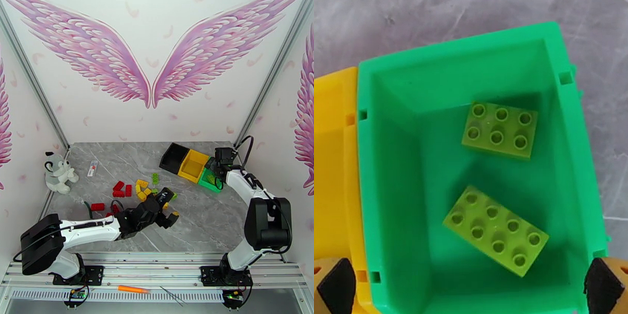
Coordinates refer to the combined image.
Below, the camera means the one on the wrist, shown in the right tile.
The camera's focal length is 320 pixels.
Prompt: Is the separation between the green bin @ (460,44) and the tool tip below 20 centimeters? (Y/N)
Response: Y

